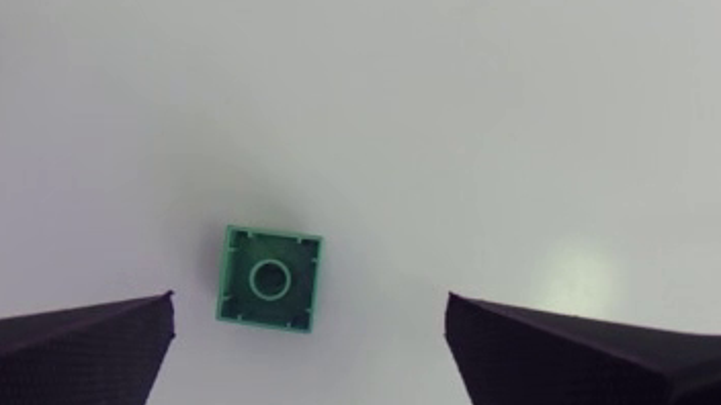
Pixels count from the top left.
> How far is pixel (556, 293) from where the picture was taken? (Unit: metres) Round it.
approximately 0.17 metres
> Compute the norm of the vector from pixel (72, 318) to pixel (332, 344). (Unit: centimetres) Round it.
approximately 11 centimetres
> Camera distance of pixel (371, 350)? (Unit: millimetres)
approximately 164 millimetres
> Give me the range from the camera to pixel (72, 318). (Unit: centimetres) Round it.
approximately 7 centimetres
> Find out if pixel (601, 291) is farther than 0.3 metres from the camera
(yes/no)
no
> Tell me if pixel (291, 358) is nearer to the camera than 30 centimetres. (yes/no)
yes
